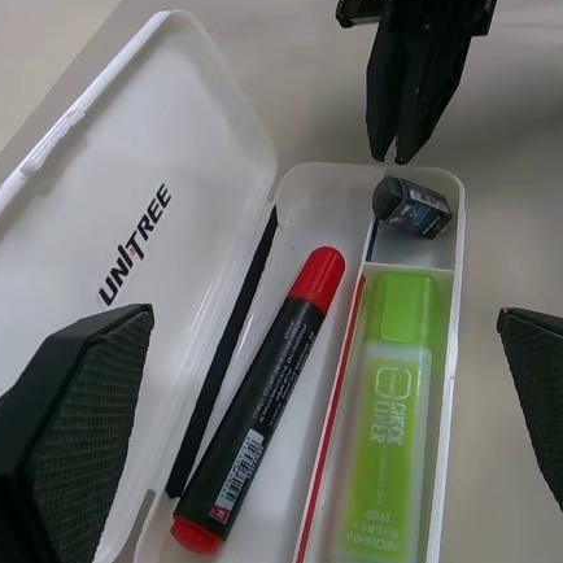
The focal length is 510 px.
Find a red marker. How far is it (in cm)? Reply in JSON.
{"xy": [206, 511], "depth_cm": 18.2}
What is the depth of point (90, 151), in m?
0.19
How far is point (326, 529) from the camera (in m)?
0.18
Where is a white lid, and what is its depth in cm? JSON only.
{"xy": [169, 145], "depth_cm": 22.6}
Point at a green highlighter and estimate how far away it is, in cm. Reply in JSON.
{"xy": [374, 553], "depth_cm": 16.6}
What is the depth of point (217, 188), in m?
0.26
